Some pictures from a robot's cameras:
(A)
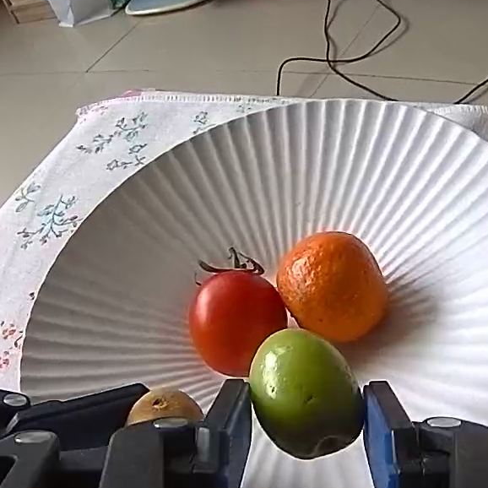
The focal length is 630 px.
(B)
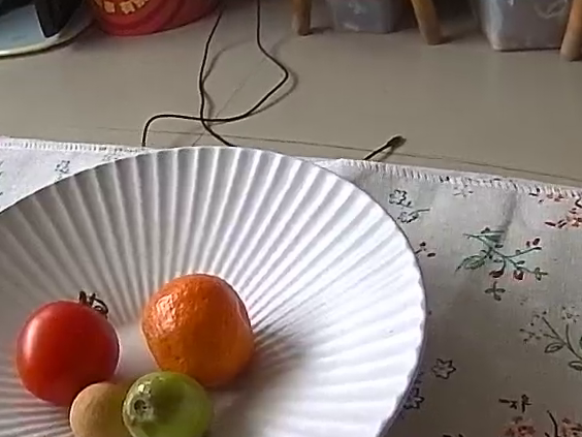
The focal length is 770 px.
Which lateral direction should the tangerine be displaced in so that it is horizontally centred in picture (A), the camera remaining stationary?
left
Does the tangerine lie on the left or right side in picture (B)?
left
